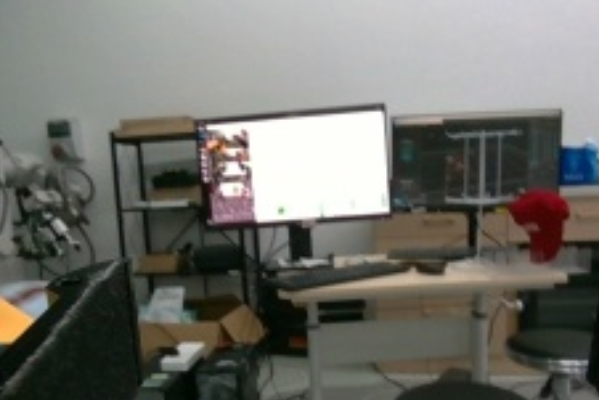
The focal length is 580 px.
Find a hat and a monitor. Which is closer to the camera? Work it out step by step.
Hat: at (542, 210), depth ~ 158.0 cm
Monitor: at (462, 152), depth ~ 186.6 cm
Compare the depths: 158.0 < 186.6
Answer: hat
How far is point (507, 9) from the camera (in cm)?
286.0
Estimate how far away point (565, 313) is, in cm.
262.1
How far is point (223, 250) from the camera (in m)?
3.313
